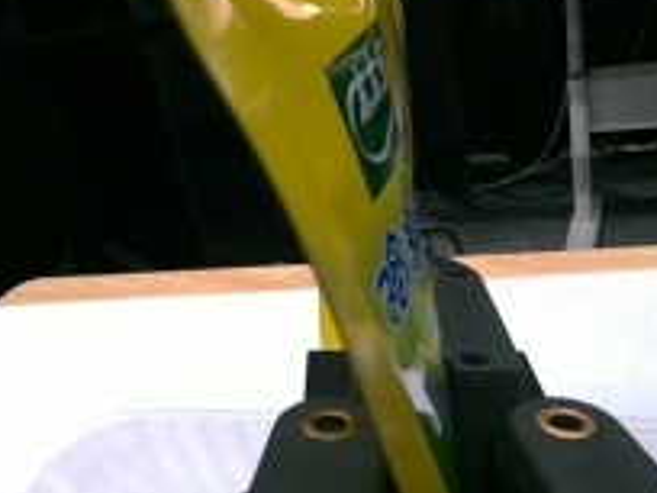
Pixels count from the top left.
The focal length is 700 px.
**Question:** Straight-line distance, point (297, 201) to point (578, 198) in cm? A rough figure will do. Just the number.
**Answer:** 169

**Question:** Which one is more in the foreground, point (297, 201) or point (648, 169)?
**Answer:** point (297, 201)

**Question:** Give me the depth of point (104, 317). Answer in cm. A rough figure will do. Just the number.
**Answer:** 52

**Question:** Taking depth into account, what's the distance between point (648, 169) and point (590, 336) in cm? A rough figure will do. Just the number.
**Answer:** 170

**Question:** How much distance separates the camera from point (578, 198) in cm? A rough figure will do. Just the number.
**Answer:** 164

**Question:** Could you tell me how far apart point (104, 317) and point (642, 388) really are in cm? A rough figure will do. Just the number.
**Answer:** 37

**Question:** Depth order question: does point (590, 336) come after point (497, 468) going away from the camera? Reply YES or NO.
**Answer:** YES

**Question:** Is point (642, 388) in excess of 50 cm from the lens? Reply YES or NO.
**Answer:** NO

